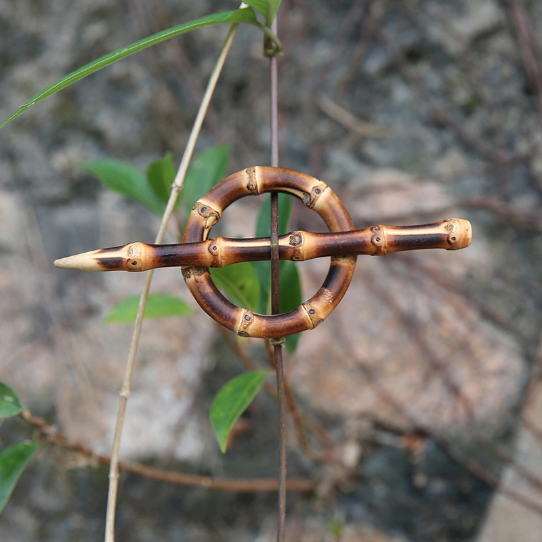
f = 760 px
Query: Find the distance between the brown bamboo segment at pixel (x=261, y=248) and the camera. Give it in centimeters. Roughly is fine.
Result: 22 cm
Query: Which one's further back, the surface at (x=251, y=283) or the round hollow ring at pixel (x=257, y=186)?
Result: the surface at (x=251, y=283)
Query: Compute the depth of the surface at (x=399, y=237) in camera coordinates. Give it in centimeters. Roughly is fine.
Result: 22 cm
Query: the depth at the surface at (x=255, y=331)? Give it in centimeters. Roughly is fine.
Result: 22 cm
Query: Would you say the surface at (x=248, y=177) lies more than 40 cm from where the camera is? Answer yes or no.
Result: no
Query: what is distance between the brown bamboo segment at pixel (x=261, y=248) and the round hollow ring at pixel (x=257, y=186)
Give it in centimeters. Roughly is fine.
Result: 2 cm
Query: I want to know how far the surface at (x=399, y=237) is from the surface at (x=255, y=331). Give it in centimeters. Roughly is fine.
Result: 5 cm
